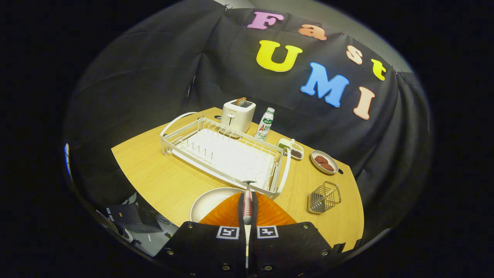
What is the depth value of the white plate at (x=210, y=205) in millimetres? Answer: Depth: 265 millimeters.
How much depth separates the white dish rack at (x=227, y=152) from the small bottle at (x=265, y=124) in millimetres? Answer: 106 millimeters, approximately.
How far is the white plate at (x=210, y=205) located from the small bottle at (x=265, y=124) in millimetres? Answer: roughly 459 millimeters
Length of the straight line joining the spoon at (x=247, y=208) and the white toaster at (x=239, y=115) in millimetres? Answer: 482 millimeters or so.
